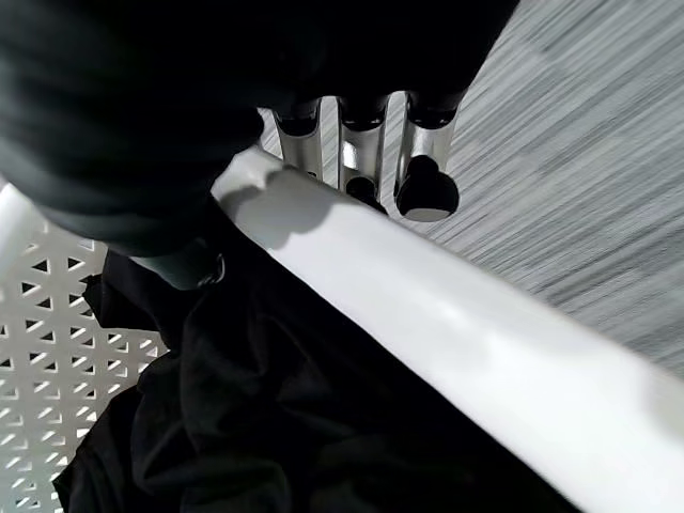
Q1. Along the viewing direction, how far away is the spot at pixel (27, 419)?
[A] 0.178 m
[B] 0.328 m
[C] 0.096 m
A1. A

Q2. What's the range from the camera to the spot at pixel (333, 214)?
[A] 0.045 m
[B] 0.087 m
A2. B

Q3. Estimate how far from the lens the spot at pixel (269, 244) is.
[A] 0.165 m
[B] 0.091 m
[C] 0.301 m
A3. B

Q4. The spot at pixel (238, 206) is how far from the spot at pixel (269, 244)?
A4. 0.017 m.

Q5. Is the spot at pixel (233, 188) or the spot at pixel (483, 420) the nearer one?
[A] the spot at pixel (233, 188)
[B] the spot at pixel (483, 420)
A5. B

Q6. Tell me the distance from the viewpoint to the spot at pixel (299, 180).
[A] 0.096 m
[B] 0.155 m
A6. A

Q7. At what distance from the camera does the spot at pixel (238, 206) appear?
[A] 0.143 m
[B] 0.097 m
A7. B

